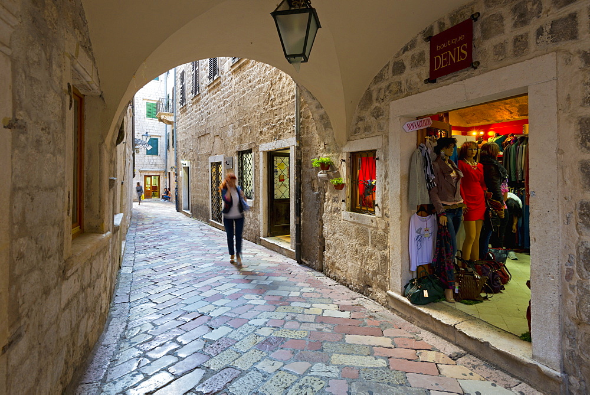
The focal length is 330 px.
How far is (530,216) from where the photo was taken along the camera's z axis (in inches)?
93.4

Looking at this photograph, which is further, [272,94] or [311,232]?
[272,94]

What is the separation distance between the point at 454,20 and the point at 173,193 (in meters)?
24.1

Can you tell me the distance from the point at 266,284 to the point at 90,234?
2.36m

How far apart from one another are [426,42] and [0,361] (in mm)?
3776

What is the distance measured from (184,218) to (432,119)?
35.9ft

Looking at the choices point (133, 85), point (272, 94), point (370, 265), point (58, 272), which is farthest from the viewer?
point (272, 94)

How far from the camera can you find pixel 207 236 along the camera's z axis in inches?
337

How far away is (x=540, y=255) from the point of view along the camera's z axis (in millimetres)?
2299

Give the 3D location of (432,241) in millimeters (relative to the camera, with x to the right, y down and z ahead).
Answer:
(1510, 481, 3652)

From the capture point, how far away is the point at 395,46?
350 centimetres

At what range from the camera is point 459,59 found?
2830 millimetres

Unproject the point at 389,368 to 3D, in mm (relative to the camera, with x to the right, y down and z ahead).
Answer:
(715, 1301, 2521)

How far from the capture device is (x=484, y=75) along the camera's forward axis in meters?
2.65

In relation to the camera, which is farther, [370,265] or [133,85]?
[370,265]

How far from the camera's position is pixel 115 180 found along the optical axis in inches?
151

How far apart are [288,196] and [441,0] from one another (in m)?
5.42

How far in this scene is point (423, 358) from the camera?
2.69 meters

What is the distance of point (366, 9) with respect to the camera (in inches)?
129

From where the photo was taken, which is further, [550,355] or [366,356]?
[366,356]

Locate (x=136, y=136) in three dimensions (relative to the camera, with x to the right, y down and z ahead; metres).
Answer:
(-12.45, -4.78, 26.08)

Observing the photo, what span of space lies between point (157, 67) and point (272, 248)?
4196 mm

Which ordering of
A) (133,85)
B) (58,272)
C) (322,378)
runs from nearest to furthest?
1. (58,272)
2. (322,378)
3. (133,85)
